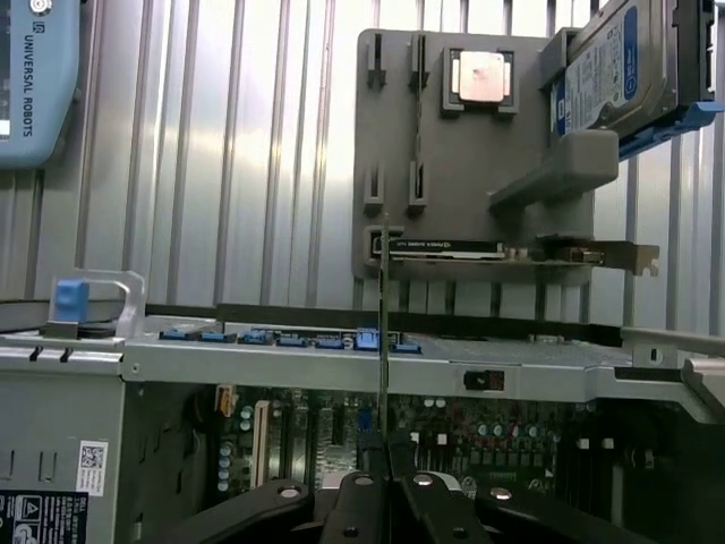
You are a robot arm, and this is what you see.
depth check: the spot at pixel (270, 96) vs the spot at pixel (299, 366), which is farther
It would be the spot at pixel (270, 96).
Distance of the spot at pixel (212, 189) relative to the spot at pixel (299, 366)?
About 9.0 in apart.
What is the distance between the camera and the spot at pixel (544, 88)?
Depth: 15.2 in.
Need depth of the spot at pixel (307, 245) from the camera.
Around 15.0 in.
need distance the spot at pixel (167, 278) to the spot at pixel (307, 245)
~4.8 in
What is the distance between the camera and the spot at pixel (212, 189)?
Maybe 15.0 in.
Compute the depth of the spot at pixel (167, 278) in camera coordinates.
I'd estimate 14.9 in.
